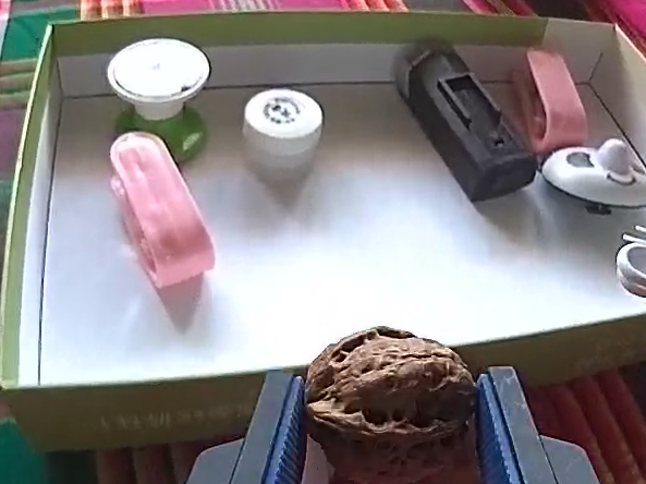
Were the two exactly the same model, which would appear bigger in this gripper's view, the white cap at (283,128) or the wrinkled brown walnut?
the wrinkled brown walnut
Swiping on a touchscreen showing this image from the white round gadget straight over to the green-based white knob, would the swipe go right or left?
left
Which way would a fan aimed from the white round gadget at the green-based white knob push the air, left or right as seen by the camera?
left
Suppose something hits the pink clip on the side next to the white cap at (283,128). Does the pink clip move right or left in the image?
left
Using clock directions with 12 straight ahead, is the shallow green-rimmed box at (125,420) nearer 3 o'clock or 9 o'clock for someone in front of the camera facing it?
3 o'clock
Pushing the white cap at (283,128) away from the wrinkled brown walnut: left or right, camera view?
left
